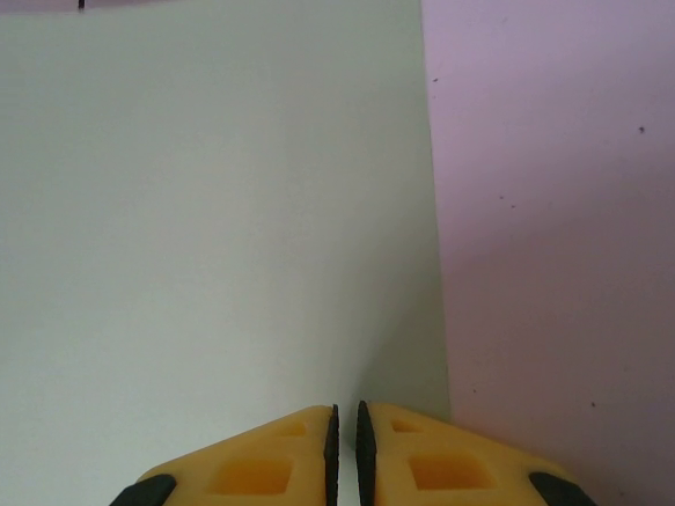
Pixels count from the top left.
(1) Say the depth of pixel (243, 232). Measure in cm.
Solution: 11.2 centimetres
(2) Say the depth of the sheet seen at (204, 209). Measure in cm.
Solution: 12.0 centimetres
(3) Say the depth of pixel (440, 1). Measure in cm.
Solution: 8.7 centimetres
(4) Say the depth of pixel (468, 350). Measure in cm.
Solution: 8.3 centimetres
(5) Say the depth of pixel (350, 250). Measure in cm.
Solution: 9.6 centimetres
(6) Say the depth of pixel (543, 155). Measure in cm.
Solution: 7.7 centimetres
